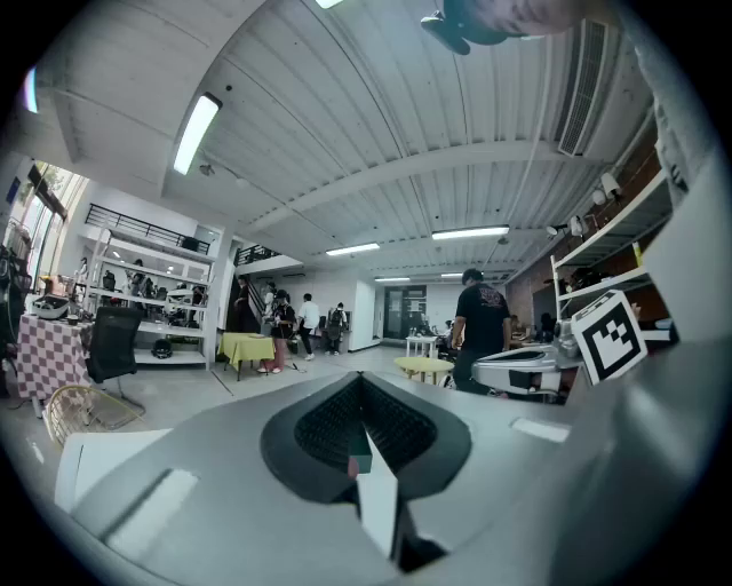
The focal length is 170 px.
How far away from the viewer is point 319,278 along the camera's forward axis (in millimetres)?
5965

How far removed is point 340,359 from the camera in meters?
4.26

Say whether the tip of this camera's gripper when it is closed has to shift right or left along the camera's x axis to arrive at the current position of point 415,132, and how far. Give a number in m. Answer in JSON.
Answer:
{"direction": "right", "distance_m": 0.532}

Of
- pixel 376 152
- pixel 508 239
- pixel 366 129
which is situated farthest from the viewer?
pixel 508 239

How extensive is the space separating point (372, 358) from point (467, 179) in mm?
4505

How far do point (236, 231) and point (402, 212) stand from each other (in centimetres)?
352.6

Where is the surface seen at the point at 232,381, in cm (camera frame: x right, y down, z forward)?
(-194.1, 137.9, 204.6)

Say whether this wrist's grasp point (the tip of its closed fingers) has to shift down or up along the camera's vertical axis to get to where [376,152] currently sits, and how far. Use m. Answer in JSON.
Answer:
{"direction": "up", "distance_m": 1.637}

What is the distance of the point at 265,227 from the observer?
309.4 cm

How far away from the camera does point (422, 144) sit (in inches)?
59.26

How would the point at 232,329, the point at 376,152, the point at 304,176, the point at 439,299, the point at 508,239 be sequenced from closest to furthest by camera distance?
the point at 376,152, the point at 304,176, the point at 508,239, the point at 232,329, the point at 439,299

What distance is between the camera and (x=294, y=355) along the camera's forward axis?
164.41 inches

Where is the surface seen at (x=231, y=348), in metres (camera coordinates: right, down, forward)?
(-2.006, 0.903, 2.203)

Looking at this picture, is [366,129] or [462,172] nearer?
[366,129]

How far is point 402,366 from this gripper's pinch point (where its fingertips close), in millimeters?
1644

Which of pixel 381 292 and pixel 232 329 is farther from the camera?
pixel 381 292

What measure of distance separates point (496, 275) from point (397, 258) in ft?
12.87

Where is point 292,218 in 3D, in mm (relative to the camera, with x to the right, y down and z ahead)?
(-1382, -1406, 3117)

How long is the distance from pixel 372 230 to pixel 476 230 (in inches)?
79.35

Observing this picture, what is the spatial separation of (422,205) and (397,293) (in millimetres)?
4139

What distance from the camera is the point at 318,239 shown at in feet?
13.34

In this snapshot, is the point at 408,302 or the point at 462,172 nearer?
the point at 462,172

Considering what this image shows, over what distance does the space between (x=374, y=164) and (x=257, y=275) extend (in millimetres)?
5923

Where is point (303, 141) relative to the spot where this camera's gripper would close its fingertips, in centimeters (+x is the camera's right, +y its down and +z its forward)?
(-66.5, -170.6, 141.1)

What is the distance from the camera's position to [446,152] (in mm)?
1487

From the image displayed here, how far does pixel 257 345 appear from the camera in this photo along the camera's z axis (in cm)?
242.9

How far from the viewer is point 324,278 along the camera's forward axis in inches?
233.15
